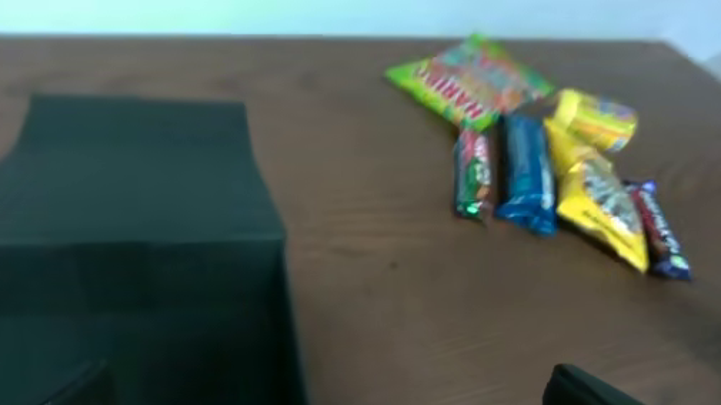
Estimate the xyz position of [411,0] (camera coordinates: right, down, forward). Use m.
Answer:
(0.070, -0.283, 0.670)

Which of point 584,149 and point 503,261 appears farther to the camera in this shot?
point 584,149

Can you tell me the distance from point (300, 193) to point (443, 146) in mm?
187

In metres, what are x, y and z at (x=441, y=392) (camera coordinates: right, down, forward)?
(0.057, 0.134, 0.324)

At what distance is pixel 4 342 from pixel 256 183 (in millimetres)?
218

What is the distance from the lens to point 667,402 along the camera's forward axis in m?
0.370

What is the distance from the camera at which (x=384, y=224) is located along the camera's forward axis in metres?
0.420

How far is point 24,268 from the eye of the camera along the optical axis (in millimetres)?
247

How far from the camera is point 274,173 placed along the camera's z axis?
427 mm

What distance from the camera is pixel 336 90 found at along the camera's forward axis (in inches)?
21.48

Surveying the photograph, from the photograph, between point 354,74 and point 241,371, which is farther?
point 354,74

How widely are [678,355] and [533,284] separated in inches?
5.22

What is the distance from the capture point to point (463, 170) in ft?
1.552

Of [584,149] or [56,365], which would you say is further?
[584,149]

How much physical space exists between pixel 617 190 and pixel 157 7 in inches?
21.34

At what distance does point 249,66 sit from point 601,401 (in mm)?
522

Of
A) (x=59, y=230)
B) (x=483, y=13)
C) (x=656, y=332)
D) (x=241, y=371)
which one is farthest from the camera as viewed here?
(x=483, y=13)

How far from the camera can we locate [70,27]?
19.95 inches

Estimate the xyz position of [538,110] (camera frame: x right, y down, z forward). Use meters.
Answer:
(0.224, -0.116, 0.610)

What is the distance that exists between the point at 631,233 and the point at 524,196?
4.43 inches

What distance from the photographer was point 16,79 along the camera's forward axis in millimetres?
421

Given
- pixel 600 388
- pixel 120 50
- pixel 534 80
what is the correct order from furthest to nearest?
pixel 534 80 → pixel 120 50 → pixel 600 388

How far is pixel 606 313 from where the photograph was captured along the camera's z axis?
418mm
